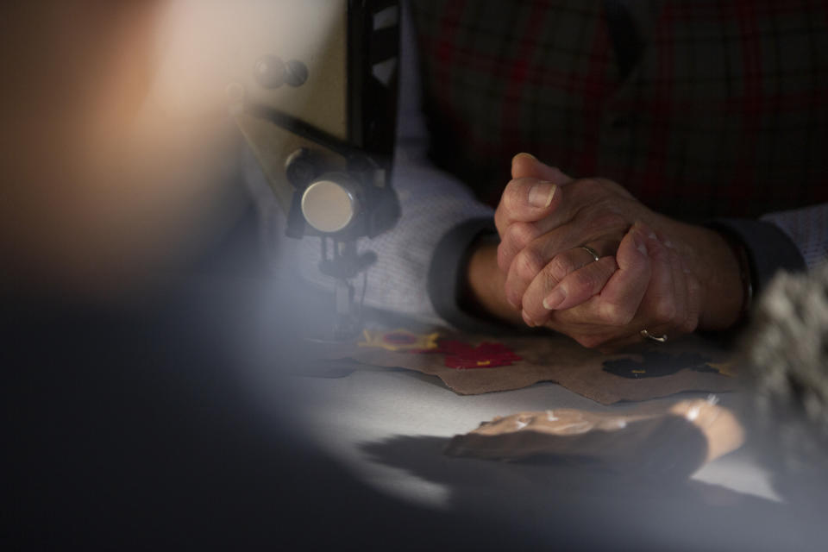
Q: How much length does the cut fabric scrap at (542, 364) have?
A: It measures roughly 275 millimeters.
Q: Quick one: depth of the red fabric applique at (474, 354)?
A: I'd say 716 millimeters.
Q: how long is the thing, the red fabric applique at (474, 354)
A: 62 millimeters, roughly.
